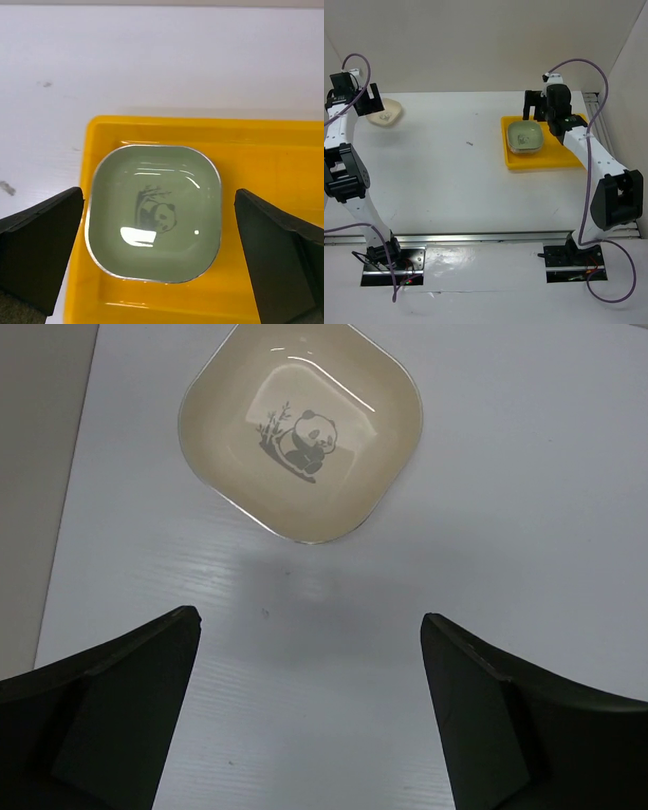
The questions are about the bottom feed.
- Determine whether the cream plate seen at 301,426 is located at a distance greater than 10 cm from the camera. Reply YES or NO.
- YES
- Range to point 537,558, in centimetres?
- 32.7 cm.
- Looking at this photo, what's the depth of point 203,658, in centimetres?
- Depth: 30.4 cm.
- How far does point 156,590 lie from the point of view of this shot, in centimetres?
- It's about 30.0 cm away.
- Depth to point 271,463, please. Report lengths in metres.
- The depth is 0.304 m.
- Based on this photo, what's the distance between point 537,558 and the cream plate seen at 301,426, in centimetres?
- It comes to 21.1 cm.
